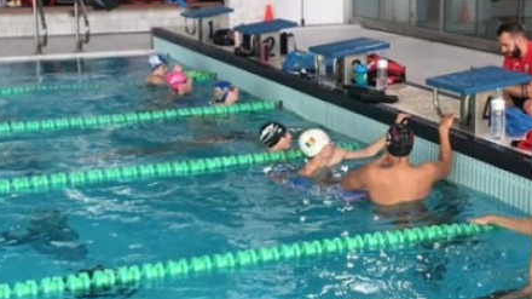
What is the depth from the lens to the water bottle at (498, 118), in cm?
659.0
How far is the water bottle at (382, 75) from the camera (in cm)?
875.0
